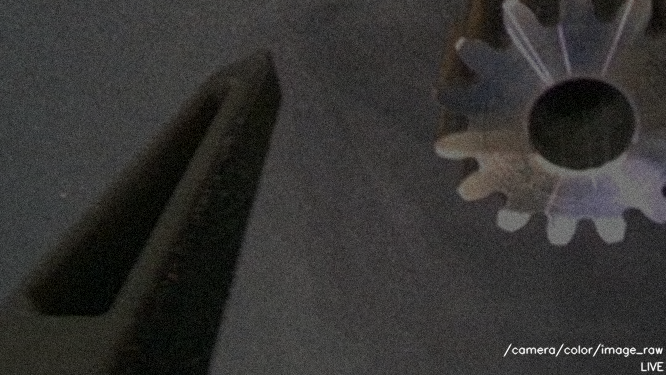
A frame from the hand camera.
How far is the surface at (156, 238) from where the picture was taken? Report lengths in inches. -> Roughly 3.6 inches.
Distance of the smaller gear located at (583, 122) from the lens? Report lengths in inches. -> About 4.7 inches from the camera.
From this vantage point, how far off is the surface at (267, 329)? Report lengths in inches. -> Estimated at 7.2 inches.
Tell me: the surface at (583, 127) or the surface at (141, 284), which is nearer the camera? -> The surface at (141, 284) is nearer the lens.
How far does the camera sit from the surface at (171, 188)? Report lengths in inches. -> Maybe 4.0 inches.
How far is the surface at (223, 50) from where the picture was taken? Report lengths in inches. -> The camera is 5.7 inches from the surface at (223, 50).
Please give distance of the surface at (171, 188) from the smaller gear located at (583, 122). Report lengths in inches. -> Around 2.4 inches.
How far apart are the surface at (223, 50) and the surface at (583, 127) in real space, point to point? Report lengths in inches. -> They're about 2.6 inches apart.
